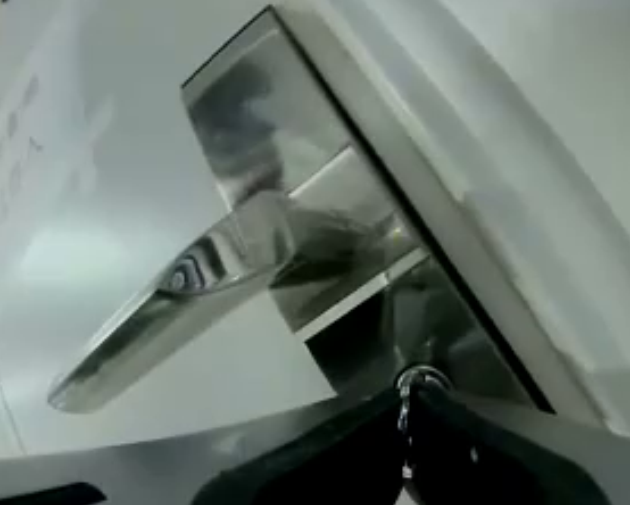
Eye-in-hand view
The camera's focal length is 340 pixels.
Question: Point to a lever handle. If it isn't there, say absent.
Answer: (180, 292)

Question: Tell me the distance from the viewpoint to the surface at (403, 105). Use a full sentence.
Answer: Looking through the camera, the surface at (403, 105) is about 10.2 cm away.

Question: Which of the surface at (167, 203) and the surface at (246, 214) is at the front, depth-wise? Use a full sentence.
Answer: Measured from the camera, the closer of the surface at (167, 203) and the surface at (246, 214) is the surface at (246, 214).

